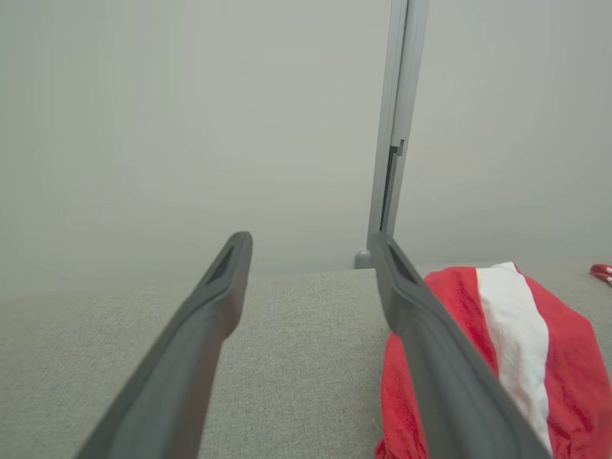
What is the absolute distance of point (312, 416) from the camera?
24.3cm

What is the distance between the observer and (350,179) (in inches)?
27.00

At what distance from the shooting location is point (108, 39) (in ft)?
1.779

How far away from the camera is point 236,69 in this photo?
578mm

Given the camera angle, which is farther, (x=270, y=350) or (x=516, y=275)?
(x=270, y=350)

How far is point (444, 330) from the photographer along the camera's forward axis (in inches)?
2.66

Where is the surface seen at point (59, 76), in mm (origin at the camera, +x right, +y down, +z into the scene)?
(-448, -279, 561)

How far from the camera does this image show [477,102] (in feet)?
2.088

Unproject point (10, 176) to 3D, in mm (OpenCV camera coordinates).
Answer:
(-595, -107, 629)

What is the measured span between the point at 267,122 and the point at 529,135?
592 millimetres

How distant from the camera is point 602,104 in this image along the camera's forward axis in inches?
25.79

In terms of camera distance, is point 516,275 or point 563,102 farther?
point 563,102

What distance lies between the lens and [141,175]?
2.128 feet

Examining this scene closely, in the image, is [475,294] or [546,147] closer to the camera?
[475,294]

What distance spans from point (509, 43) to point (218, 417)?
2.589ft

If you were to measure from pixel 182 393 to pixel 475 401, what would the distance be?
0.176 ft

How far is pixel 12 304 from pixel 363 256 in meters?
0.629

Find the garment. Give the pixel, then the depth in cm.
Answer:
(512, 331), 19.4 cm
